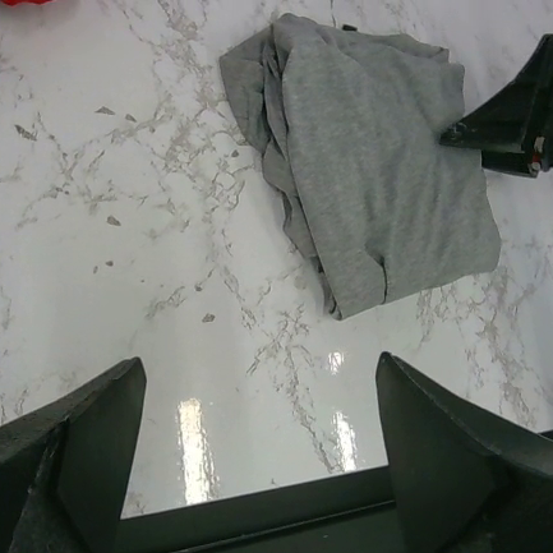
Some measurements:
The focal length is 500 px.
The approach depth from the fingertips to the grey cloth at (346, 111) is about 0.33 meters.
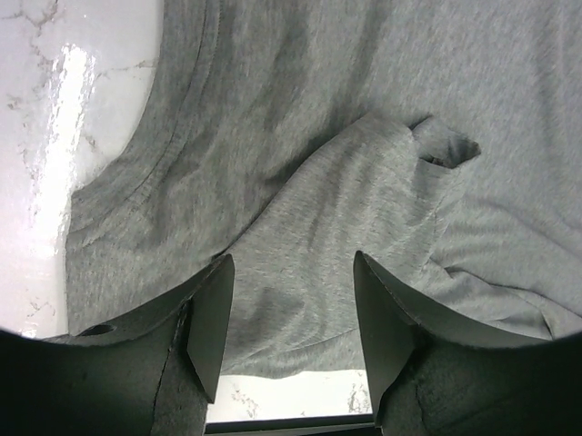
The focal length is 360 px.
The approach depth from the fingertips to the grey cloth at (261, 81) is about 0.11 meters.
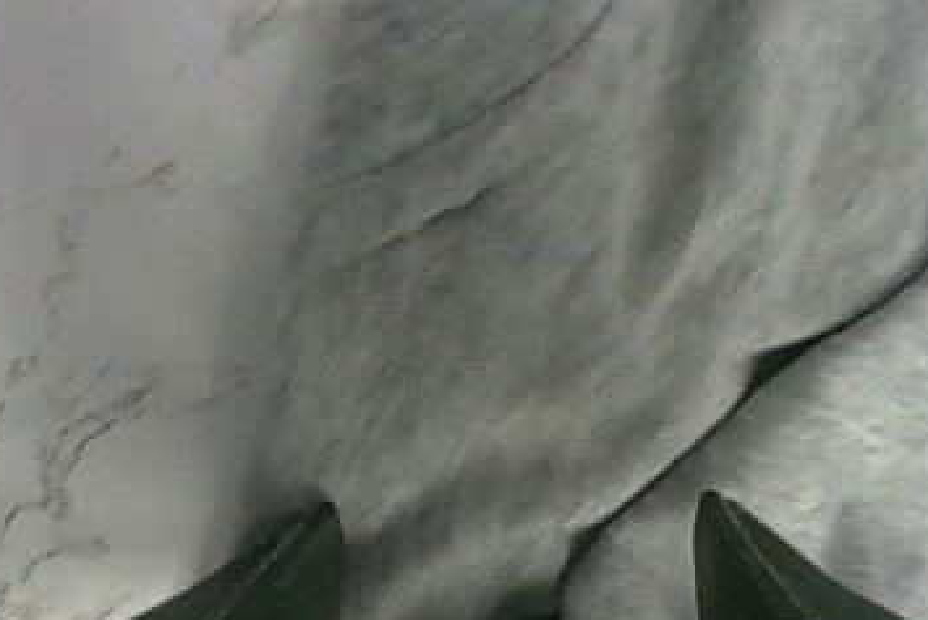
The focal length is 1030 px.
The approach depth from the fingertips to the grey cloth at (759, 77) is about 0.04 meters.
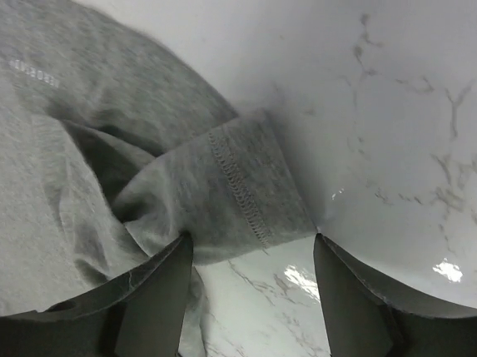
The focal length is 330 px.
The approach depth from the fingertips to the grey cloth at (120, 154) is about 0.06 meters.
